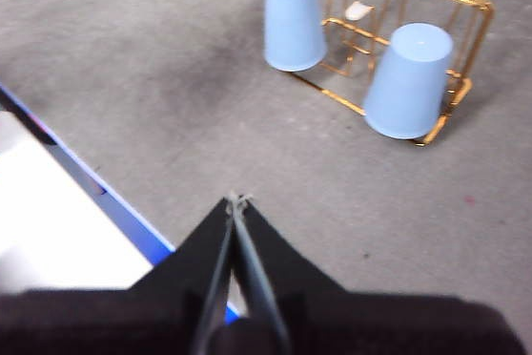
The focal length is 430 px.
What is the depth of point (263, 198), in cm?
50.9
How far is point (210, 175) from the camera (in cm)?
53.6
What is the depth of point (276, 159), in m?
0.537
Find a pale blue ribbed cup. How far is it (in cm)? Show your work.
Pixel: (403, 99)
Opposite edges: (390, 136), (433, 26)
Size in pixels = √((433 − 390)² + (136 − 26)²) = 118 px
Real size ≈ 12.7 cm
Distance from the camera = focal length × real size / size in pixels = 430 × 12.7 / 118 = 46.3 cm
